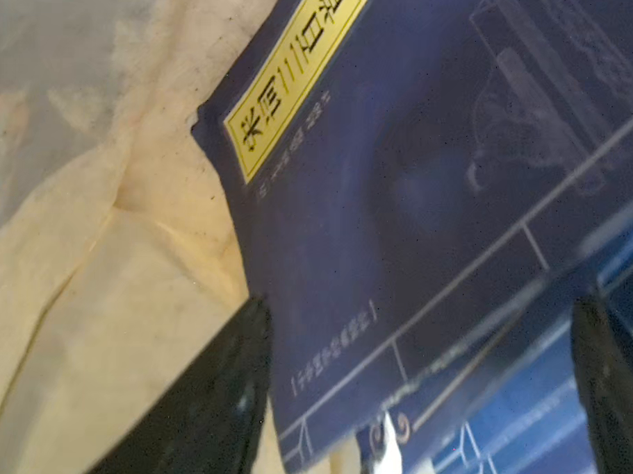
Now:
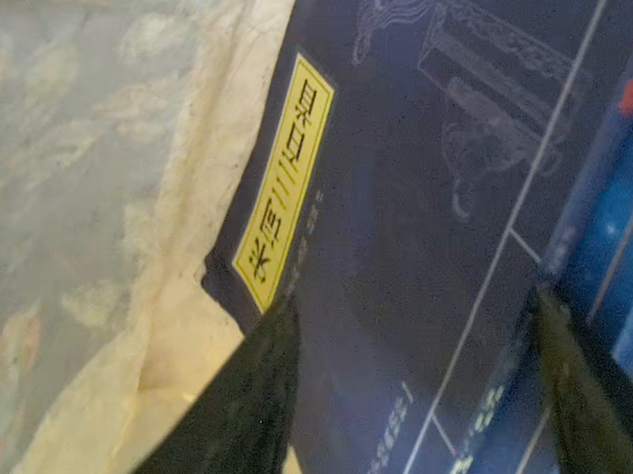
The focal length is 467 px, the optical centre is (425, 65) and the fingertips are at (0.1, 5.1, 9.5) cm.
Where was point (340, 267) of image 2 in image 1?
[333, 172]
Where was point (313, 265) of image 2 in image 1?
[305, 157]
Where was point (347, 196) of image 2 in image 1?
[356, 110]
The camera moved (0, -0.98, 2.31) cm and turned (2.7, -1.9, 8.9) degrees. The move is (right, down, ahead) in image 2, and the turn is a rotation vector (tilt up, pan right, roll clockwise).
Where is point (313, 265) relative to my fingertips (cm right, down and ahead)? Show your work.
Same point in image 1: (305, 157)
Lens distortion: small, but non-square pixels can throw off triangulation
Depth ~ 15.2 cm
Right of the camera ~ -3.6 cm
Down from the camera ~ 6.1 cm
From the fingertips = (right, down, depth) - fingertips = (-3.6, 6.1, 15.2) - (0.1, 5.1, 9.5) = (-3.7, 1.0, 5.7) cm
Is that point where the fingertips would close? no
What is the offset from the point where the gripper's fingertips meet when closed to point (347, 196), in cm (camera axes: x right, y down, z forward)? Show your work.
Same point in image 1: (356, 110)
Lens distortion: small, but non-square pixels can throw off triangulation
Depth ~ 14.3 cm
Right of the camera ~ -2.4 cm
Down from the camera ~ 3.7 cm
From the fingertips = (right, down, depth) - fingertips = (-2.4, 3.7, 14.3) - (0.1, 5.1, 9.5) = (-2.5, -1.4, 4.8) cm
Is that point where the fingertips would close? no
